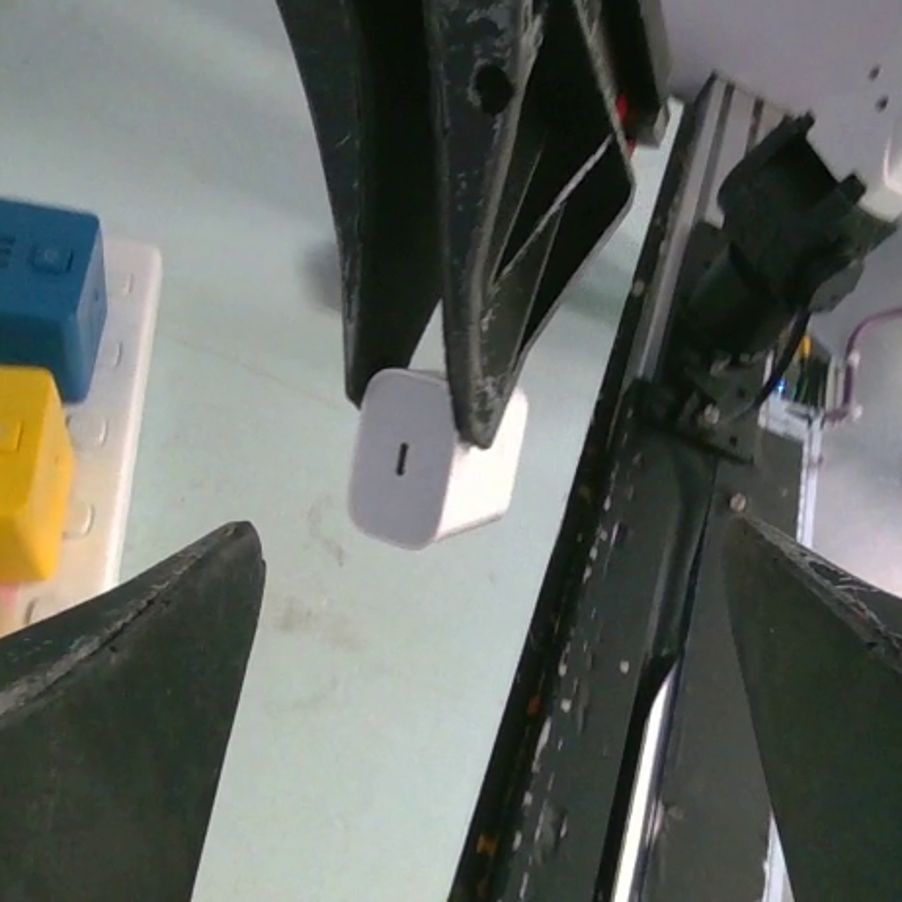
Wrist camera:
Operator: The white plug at column 432, row 487 is the goal: which vertical direction on screen gets the blue cube plug at column 6, row 276 there?
Robot: Down.
Operator: Is the blue cube plug at column 6, row 276 positioned right of where the gripper is? Reply YES or NO.
Robot: NO.
Operator: To put the blue cube plug at column 6, row 276 where the white plug at column 432, row 487 is, should it go right or left in the photo?
Robot: Right.
Operator: From where the camera sits, is the white plug at column 432, row 487 farther or closer than the blue cube plug at column 6, row 276?
Robot: Closer.
